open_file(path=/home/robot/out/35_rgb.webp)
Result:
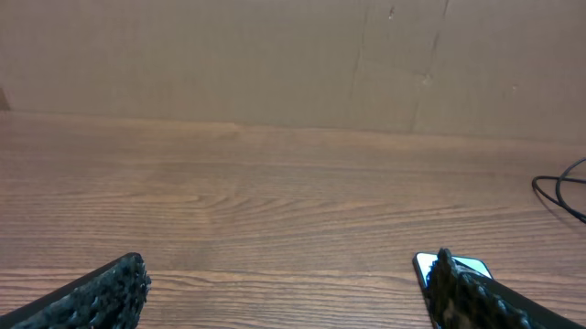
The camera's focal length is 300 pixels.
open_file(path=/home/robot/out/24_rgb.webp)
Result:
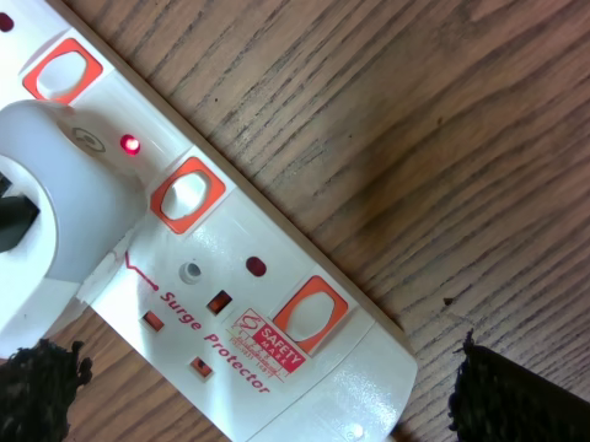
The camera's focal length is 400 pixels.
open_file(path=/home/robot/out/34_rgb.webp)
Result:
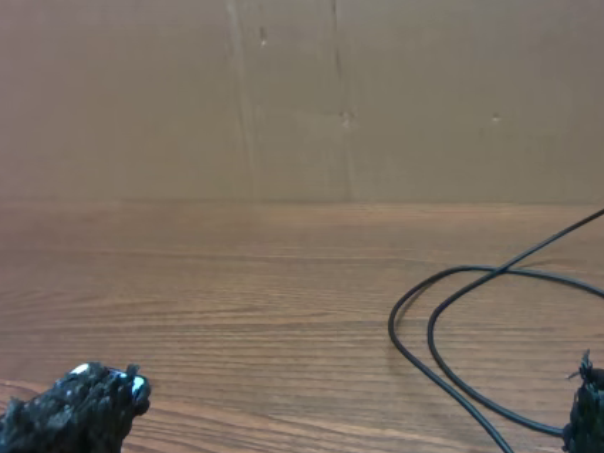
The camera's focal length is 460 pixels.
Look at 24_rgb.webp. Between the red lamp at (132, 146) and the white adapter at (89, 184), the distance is 0.032 m.
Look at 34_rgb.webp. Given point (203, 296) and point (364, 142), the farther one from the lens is point (364, 142).
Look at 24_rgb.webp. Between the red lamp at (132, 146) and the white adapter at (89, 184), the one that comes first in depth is the white adapter.
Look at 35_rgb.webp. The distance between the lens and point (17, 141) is 0.479 m.
